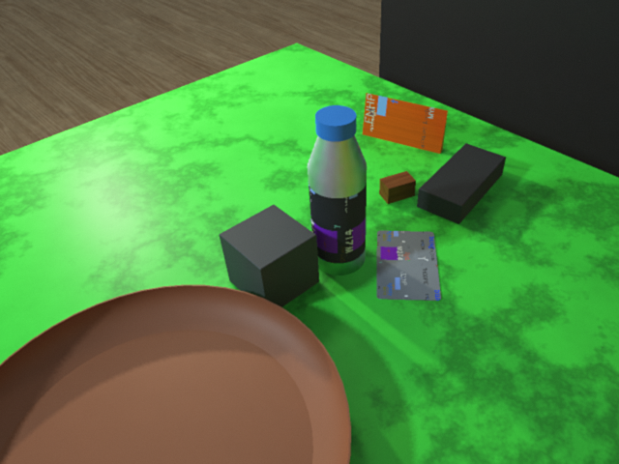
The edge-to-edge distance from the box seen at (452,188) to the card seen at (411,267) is 25 mm.
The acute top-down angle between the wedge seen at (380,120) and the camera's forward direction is 58°.
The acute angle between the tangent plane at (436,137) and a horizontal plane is 80°.
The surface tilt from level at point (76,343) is 36°.
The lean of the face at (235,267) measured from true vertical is 0°.
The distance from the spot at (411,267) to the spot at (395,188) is 96 mm.
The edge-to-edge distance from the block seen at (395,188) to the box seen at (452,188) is 11 mm.
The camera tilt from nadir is 49°.
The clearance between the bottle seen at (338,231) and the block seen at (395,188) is 67 mm.
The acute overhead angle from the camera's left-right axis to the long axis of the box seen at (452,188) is 51°.
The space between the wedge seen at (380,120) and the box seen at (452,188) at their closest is 28 mm.
